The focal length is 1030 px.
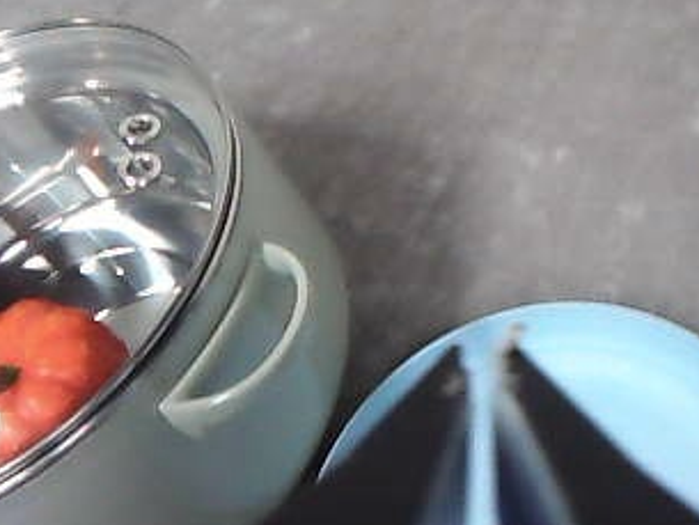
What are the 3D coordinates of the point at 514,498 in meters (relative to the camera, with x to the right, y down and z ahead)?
(0.017, 0.024, 0.107)

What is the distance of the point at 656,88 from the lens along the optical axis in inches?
20.82

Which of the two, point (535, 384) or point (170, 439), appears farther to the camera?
point (170, 439)

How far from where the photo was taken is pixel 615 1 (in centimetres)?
57.6

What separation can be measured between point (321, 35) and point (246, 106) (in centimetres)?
6.7

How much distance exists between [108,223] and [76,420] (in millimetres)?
185

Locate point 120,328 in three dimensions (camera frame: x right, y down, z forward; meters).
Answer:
(-0.114, 0.032, 0.544)

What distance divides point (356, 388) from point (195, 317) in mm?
135

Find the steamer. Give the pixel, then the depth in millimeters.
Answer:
[269,379], 366 millimeters

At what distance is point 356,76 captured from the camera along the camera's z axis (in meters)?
0.62

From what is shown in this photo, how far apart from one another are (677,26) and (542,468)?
1.651 feet

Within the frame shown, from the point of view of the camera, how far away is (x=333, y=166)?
1.912 ft

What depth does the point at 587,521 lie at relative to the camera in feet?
0.28

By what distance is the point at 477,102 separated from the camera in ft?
1.87

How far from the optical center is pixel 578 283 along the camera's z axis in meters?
0.48

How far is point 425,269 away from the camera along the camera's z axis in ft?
1.70

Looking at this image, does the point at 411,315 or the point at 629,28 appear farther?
the point at 629,28

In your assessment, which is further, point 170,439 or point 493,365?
point 170,439
